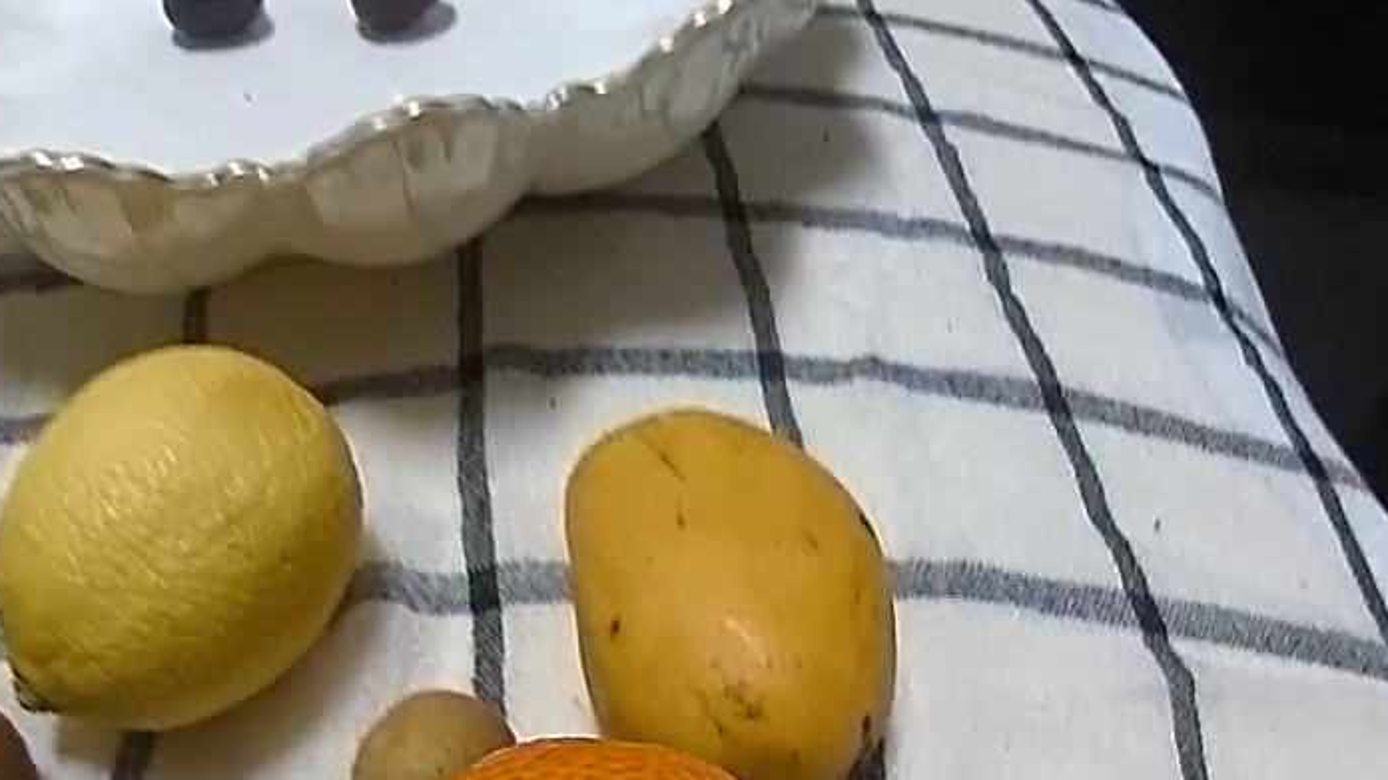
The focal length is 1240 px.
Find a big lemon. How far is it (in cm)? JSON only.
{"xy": [174, 545], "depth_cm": 16.5}
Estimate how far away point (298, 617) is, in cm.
18.1
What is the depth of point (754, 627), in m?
0.172
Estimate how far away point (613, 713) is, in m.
0.180
